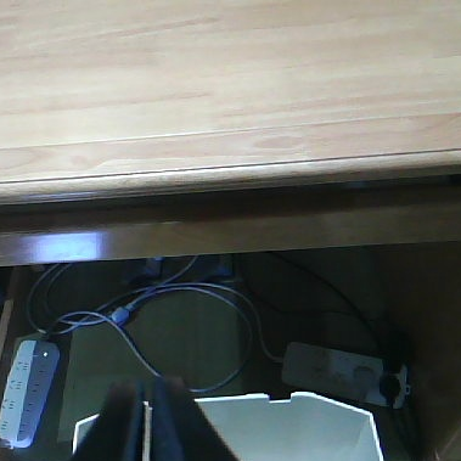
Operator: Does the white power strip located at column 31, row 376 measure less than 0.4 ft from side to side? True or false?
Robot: True.
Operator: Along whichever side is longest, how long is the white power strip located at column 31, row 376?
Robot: 0.7 ft.
